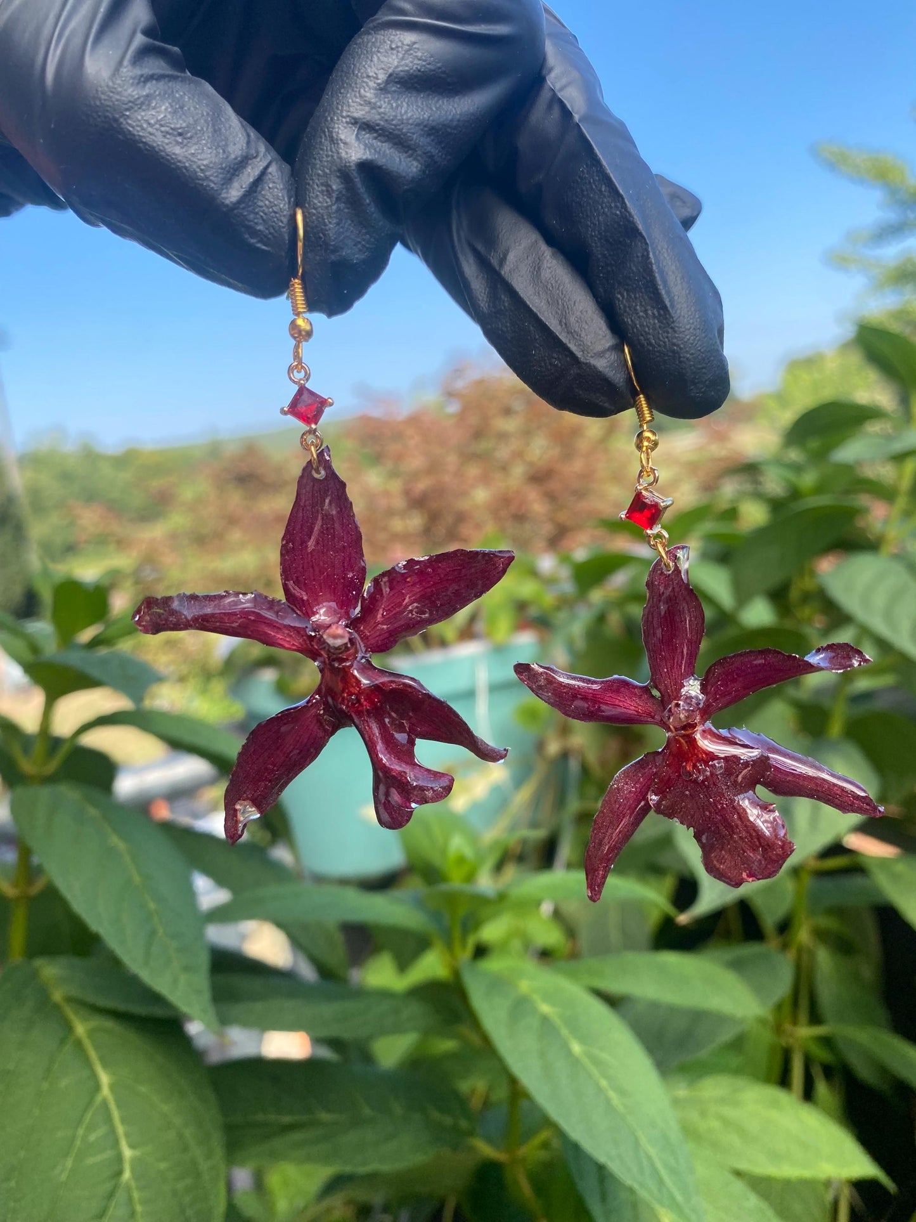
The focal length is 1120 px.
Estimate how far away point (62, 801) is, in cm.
19.1
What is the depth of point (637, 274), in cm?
15.9
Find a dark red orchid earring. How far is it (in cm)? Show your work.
Position in the image: (338, 635)
Endpoints: (299, 214), (383, 825)
Span in pixels = √((383 - 299)² + (825 - 214)²) = 617 px
True span ≈ 8.1 cm
Distance from the camera = focal length × true span / span in pixels = 1120 × 8.1 / 617 = 14.7 cm
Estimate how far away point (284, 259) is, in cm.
16.5
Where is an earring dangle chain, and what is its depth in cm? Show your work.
Position in the image: (297, 367)
Endpoints: (297, 208), (316, 477)
Span in pixels = √((316 - 297)² + (477 - 208)²) = 270 px
True span ≈ 3.6 cm
Distance from the camera = focal length × true span / span in pixels = 1120 × 3.6 / 270 = 14.9 cm
